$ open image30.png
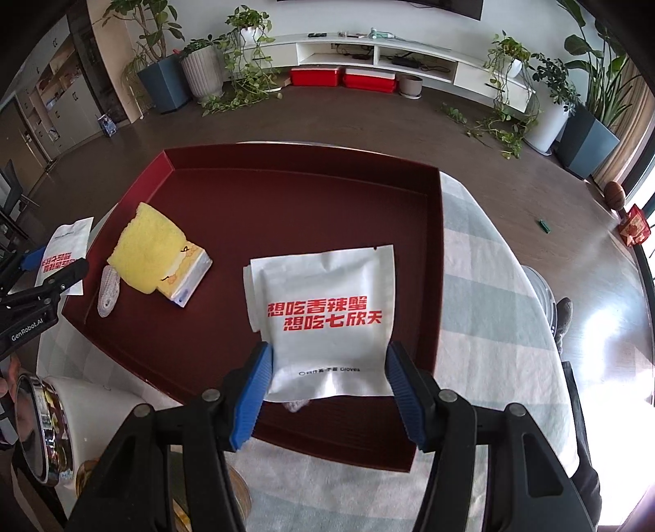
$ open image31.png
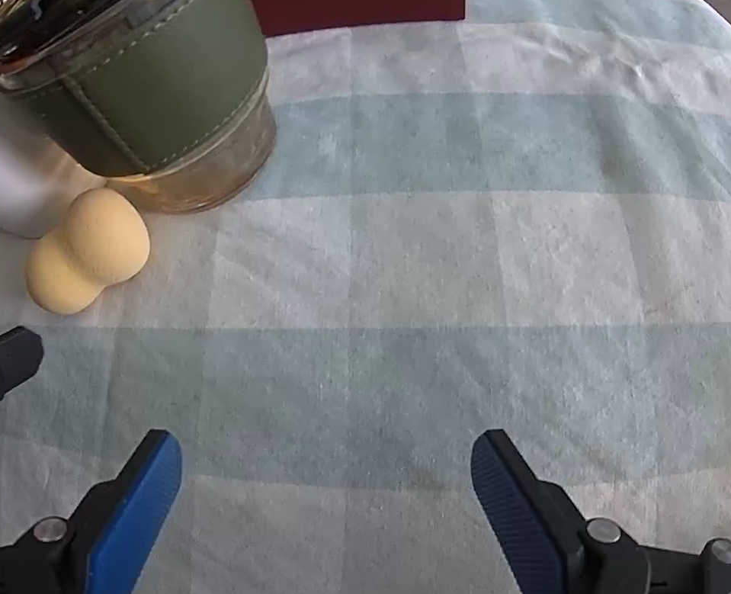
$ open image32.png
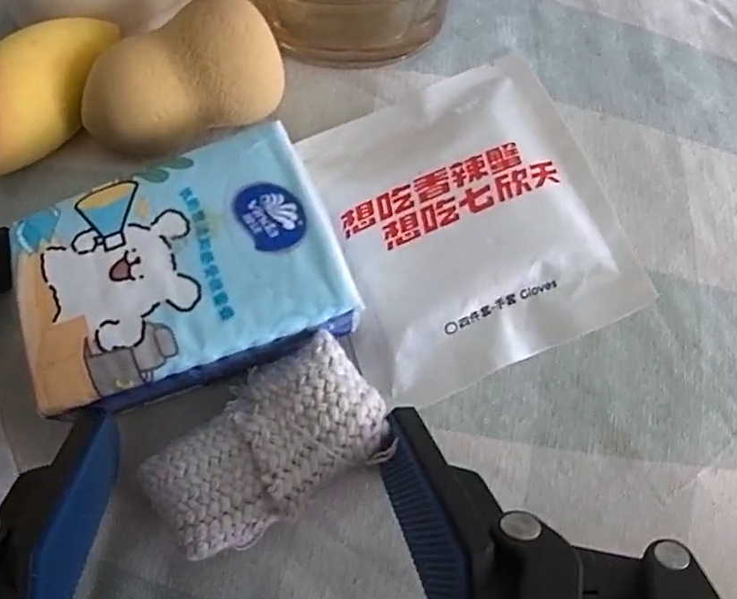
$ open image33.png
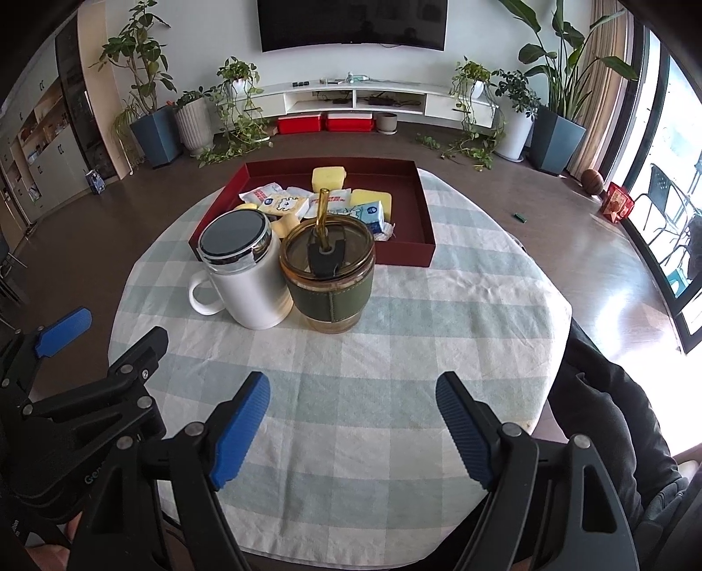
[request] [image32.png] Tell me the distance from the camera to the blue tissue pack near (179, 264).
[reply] 11 centimeters
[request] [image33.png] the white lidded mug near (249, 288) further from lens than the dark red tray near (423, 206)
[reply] No
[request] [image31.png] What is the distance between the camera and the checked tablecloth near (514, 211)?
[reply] 16 centimeters
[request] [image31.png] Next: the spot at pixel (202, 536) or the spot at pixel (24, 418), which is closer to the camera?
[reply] The spot at pixel (202, 536)
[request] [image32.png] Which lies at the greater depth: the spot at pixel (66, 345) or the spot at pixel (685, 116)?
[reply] The spot at pixel (685, 116)
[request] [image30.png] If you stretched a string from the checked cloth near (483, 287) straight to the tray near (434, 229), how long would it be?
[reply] 7 centimeters
